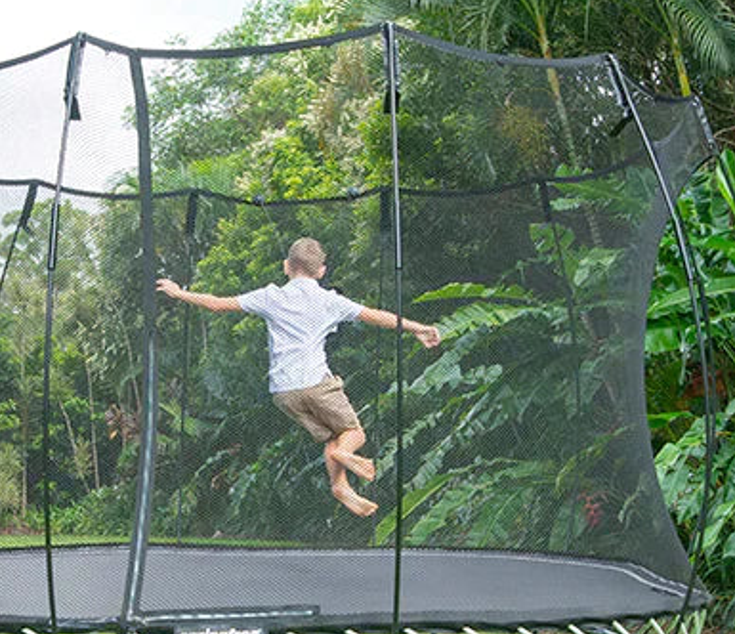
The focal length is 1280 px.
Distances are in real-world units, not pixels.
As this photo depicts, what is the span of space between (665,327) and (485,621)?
2.46 meters

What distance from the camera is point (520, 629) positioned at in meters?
2.77

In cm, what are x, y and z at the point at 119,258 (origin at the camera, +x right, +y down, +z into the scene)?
(-67, -16, 345)

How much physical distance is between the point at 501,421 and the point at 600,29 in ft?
19.7

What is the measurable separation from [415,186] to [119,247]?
121 cm

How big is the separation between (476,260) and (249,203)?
27.4 inches

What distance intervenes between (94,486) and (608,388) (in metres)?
1.49

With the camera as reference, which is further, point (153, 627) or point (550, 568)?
point (550, 568)

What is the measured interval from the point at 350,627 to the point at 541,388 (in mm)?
1216

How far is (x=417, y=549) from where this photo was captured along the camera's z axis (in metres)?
3.99

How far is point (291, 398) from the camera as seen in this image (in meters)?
3.70

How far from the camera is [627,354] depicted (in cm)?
372

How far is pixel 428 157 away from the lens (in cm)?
425

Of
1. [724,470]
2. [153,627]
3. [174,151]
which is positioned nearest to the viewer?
[153,627]

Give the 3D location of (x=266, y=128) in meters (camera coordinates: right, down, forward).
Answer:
(-0.29, -0.53, 3.62)

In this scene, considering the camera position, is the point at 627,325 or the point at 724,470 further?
the point at 724,470

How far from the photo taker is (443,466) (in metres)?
3.67

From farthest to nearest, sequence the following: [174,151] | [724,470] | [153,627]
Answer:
[724,470] → [174,151] → [153,627]

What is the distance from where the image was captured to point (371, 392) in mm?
3941

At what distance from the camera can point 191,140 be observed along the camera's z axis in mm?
3432

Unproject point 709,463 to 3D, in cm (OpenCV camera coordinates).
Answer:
(73, 31, 281)

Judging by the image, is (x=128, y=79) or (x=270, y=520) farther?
(x=270, y=520)

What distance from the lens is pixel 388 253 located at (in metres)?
4.06
